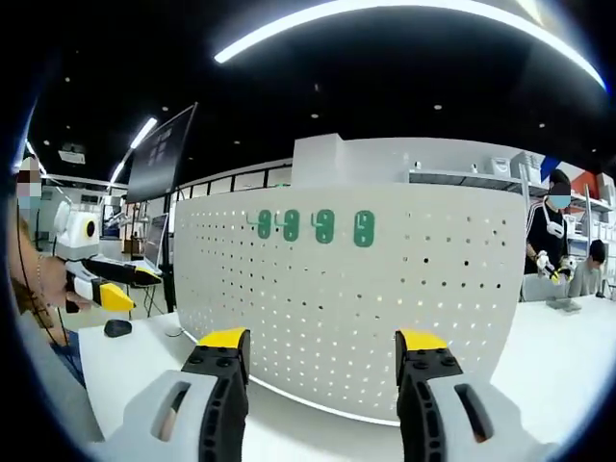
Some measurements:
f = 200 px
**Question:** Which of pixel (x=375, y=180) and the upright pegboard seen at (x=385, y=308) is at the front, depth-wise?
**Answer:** the upright pegboard seen at (x=385, y=308)

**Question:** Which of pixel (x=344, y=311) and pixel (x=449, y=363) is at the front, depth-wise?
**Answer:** pixel (x=449, y=363)

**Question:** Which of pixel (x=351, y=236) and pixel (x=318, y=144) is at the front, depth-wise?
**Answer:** pixel (x=351, y=236)

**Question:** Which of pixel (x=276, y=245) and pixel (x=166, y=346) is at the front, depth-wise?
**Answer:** pixel (x=276, y=245)

